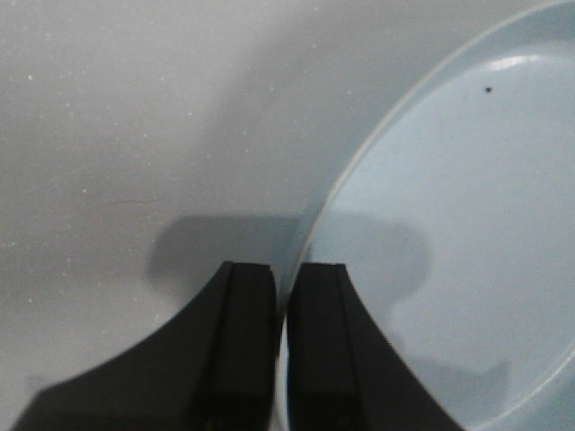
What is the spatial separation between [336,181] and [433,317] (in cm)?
6.6

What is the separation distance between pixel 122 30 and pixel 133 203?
4.7cm

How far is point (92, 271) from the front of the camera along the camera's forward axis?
128 millimetres

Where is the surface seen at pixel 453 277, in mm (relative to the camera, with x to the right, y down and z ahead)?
(59, 30, 159)

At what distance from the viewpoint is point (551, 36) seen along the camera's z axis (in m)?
0.139

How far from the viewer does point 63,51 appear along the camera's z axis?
0.113 m

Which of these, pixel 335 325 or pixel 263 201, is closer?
pixel 335 325

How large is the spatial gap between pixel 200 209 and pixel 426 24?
92mm

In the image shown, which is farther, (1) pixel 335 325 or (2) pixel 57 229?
(2) pixel 57 229

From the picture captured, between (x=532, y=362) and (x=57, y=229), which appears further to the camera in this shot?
(x=532, y=362)

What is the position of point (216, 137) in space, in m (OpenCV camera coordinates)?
(-0.021, -0.017, 0.130)

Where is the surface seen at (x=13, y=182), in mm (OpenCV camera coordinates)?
(-72, -3, 116)

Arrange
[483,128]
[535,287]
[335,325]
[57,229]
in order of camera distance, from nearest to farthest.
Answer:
[335,325], [57,229], [483,128], [535,287]

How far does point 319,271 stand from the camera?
109 millimetres

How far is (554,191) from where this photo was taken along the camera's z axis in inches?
6.44

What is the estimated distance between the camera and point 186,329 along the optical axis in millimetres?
82

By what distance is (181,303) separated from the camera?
0.140 metres

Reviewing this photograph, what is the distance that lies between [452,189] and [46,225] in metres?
0.125

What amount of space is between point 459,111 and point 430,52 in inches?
0.84

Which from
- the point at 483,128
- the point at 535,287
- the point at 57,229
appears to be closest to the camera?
the point at 57,229

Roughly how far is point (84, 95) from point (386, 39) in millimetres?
89

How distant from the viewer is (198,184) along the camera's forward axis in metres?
0.132

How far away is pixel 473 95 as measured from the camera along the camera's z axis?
0.463ft
